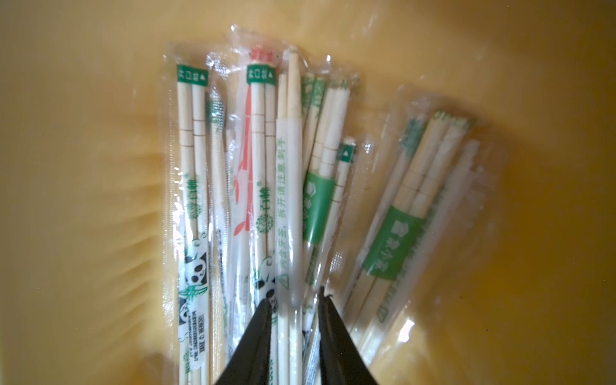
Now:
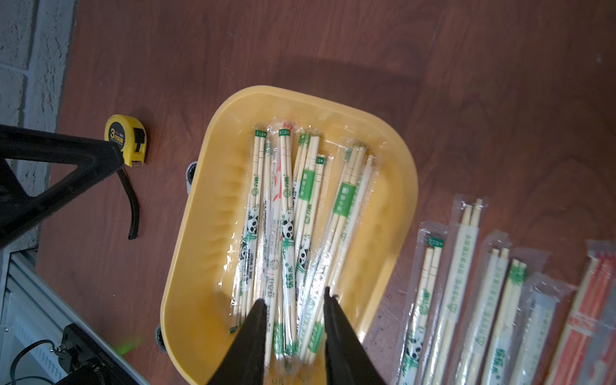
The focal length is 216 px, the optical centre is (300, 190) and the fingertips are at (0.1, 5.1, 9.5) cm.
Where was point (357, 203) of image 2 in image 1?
[423, 252]
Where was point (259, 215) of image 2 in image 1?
[207, 251]
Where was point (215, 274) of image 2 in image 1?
[141, 335]
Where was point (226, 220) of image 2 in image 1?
[143, 256]
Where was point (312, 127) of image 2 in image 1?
[333, 63]
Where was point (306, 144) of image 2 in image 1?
[317, 109]
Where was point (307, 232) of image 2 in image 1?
[308, 299]
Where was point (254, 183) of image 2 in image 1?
[189, 194]
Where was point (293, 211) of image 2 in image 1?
[277, 260]
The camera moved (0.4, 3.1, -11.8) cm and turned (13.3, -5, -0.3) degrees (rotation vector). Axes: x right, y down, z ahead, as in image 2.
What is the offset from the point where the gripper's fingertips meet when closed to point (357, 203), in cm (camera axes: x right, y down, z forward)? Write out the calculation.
In image 1: (423, 252)
Lens distortion: small
Without the rotation = (423, 252) rotated by (-13.3, 5, 0.3) degrees = (464, 318)
Shift in y = 318 - 203 = 115 px
Pixels from centre = 318 - 190 = 128 px
Depth = (focal length * move down - pixels from centre * move ahead) / shift = (216 * 3.1 - 128 * (-11.8)) / 115 = (669.6 - (-1510.4)) / 115 = 2180 / 115 = 19.0 cm
Right of the camera = (x - centre x) * depth / focal length = (357 - 300) * 19.0 / 216 = 5.0 cm
Down from the camera = (y - centre y) * depth / focal length = (203 - 190) * 19.0 / 216 = 1.1 cm
Offset = (right, down, depth) - fingertips = (5.0, 1.1, 19.0) - (0.1, 5.1, 9.5) = (4.9, -4.0, 9.5) cm
Between the fingers? no
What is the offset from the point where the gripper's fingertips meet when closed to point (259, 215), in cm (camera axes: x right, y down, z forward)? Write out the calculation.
In image 1: (207, 251)
Lens distortion: small
Without the rotation = (207, 251) rotated by (-13.3, 5, 0.3) degrees = (220, 306)
Shift in y = 306 - 215 = 91 px
Pixels from centre = 306 - 190 = 116 px
Depth = (focal length * move down - pixels from centre * move ahead) / shift = (216 * 3.1 - 116 * (-11.8)) / 91 = (669.6 - (-1368.8)) / 91 = 2038.4 / 91 = 22.4 cm
Right of the camera ~ -4.3 cm
Down from the camera ~ 2.4 cm
Offset = (right, down, depth) - fingertips = (-4.3, 2.4, 22.4) - (0.1, 5.1, 9.5) = (-4.4, -2.7, 12.9) cm
Between the fingers? no
